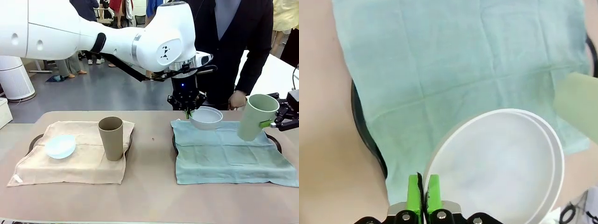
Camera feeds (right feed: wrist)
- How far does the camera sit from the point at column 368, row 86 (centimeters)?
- I'd estimate 27.9 centimeters.
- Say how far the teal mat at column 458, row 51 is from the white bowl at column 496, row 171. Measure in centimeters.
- roughly 18.9 centimeters
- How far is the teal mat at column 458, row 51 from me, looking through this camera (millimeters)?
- About 317 millimeters.
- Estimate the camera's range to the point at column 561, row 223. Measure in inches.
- Estimated at 68.5 inches.
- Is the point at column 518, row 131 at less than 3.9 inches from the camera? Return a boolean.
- False
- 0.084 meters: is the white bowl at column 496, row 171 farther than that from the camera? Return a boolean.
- True
